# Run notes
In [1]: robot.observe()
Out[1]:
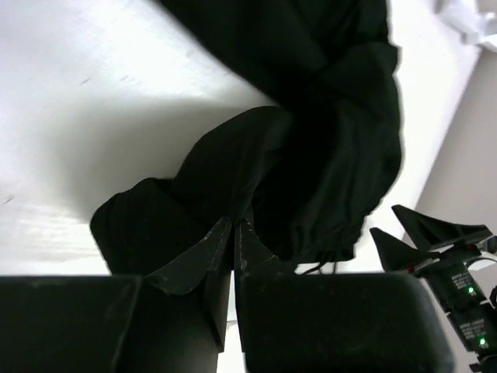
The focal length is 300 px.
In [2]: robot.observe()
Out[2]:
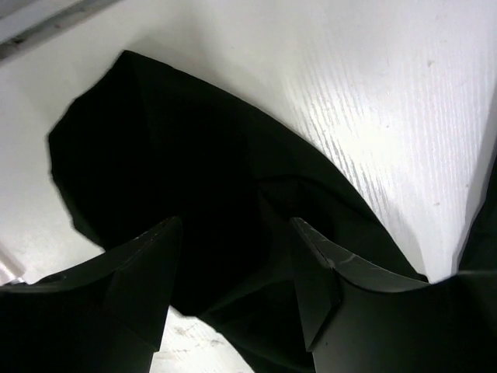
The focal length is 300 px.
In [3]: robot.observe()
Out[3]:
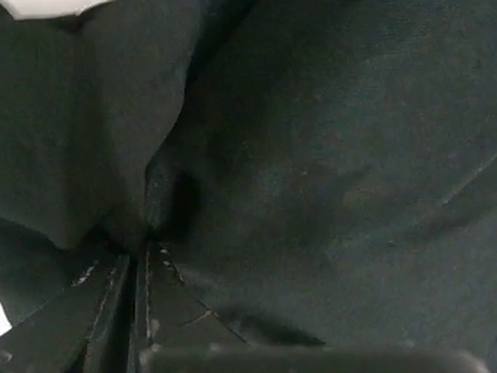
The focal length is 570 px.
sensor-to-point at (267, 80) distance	158 millimeters.
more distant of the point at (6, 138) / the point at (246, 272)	The point at (246, 272).
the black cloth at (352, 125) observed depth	171 millimeters.
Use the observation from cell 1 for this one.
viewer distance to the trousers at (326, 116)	298 millimeters.
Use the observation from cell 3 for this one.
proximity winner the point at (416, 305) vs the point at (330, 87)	The point at (330, 87).
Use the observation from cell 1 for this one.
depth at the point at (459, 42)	624 millimeters.
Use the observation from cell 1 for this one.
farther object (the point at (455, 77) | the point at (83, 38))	The point at (455, 77).
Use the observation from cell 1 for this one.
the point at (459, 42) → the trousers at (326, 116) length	541 millimeters.
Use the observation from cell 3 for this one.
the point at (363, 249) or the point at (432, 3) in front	The point at (432, 3).
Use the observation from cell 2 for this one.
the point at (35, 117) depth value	191 millimeters.
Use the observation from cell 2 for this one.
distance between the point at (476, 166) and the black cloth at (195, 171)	200 millimeters.
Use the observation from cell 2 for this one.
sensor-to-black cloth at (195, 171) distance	205 millimeters.
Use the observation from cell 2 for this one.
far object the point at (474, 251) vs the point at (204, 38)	The point at (474, 251).
